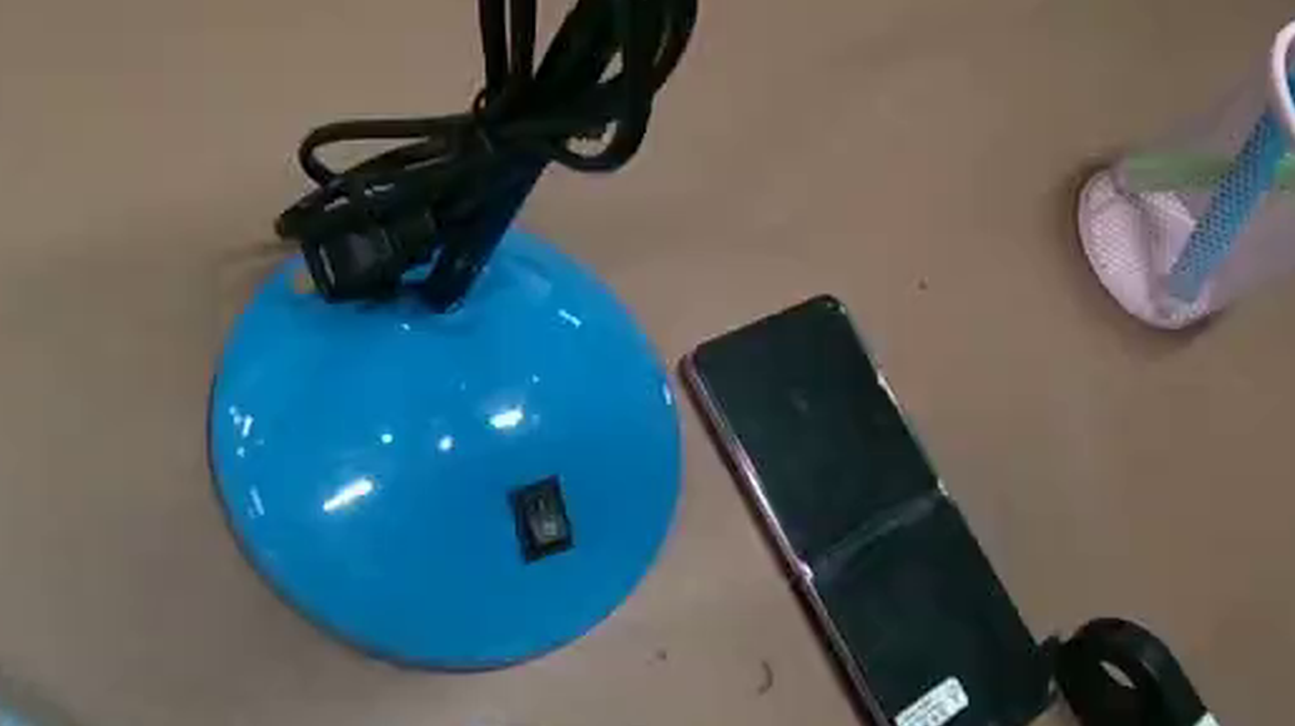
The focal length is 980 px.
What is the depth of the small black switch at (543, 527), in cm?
25.5
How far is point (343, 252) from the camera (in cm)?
23.6
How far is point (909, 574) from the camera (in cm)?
33.6
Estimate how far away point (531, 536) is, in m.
0.257
